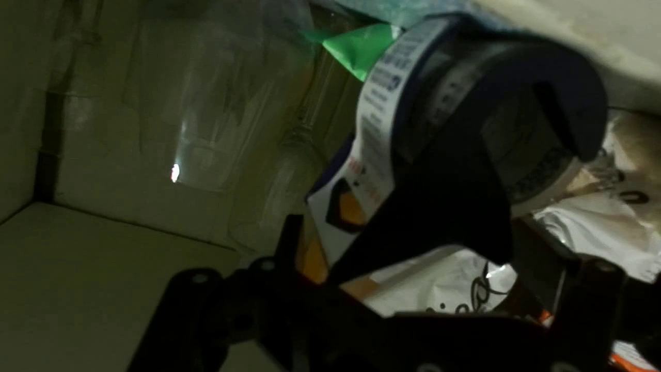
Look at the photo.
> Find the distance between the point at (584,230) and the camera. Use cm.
17.6 centimeters
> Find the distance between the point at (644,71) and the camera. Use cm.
9.9 centimeters
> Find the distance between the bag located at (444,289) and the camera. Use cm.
19.8 centimeters
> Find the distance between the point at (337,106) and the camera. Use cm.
34.9 centimeters
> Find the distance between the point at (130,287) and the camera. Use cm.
34.0 centimeters
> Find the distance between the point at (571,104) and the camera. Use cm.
10.3 centimeters
